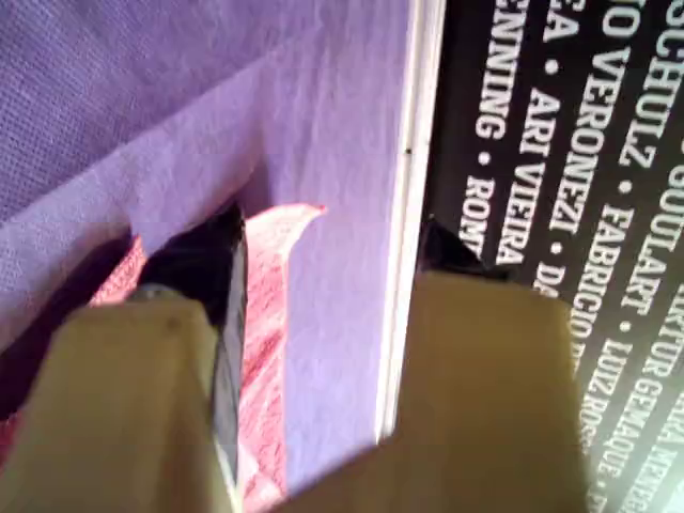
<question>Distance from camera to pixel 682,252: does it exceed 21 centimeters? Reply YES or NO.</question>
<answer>YES</answer>
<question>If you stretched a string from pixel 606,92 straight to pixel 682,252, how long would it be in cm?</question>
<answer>about 17.3 centimeters</answer>
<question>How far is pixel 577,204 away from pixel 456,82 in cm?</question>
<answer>about 16.4 centimeters</answer>
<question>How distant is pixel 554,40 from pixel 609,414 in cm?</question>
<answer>about 44.3 centimeters</answer>
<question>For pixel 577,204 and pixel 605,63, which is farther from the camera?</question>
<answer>pixel 577,204</answer>
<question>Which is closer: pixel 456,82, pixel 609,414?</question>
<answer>pixel 456,82</answer>
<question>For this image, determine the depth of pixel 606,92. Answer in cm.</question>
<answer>about 46.7 centimeters</answer>
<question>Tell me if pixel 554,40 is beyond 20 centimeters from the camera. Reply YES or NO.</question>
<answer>YES</answer>
